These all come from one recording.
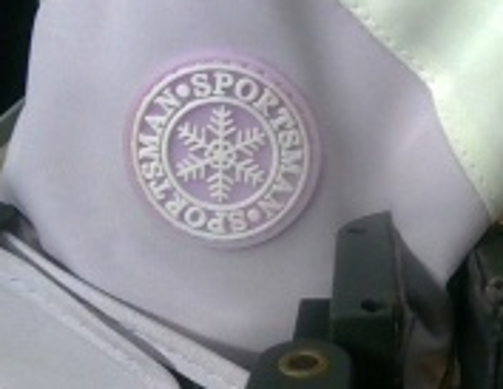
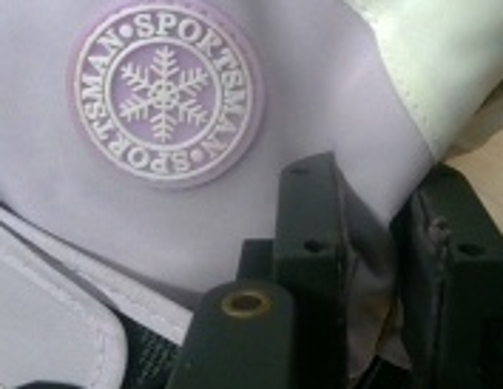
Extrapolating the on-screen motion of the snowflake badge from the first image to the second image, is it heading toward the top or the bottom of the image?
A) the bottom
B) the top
B)
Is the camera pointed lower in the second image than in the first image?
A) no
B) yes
B)
